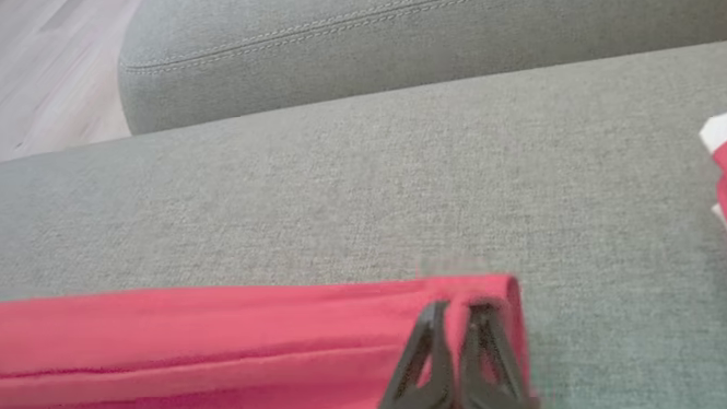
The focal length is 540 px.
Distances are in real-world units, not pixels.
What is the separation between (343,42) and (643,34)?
0.713 ft

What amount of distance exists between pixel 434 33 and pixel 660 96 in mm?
218

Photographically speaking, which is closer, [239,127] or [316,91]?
[239,127]

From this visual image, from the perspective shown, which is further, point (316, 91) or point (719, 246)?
point (316, 91)

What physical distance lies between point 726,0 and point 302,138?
1.043 feet

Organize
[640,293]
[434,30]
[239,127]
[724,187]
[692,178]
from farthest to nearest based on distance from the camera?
[434,30] > [239,127] > [692,178] > [640,293] > [724,187]

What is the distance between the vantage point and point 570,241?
16.9 centimetres

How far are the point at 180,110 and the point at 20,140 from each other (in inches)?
38.56

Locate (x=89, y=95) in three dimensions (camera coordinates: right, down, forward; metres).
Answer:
(-0.590, -0.231, 1.313)

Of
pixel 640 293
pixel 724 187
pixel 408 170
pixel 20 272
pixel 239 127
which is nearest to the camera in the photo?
pixel 724 187

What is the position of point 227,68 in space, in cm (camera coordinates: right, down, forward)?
(-10.3, -10.4, 45.8)

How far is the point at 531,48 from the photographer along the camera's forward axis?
39.1 cm

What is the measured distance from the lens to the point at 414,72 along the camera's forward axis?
0.42 meters

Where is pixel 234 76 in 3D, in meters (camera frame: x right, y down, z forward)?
(-0.098, -0.099, 0.458)

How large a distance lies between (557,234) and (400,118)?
0.367ft

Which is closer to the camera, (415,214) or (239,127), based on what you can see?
(415,214)

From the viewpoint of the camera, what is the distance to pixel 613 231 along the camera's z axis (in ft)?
0.54

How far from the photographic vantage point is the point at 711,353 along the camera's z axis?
0.13m

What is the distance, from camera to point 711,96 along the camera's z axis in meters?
0.20

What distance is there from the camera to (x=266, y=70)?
17.69 inches

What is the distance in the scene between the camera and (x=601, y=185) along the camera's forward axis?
183mm

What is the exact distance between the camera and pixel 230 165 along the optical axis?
0.27 m

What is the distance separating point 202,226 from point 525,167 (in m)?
0.13
